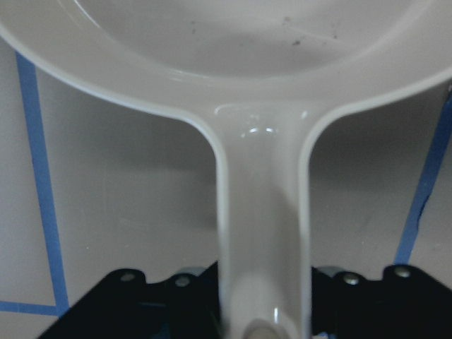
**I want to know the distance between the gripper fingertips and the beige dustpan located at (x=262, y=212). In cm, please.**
2.0 cm from the fingertips.

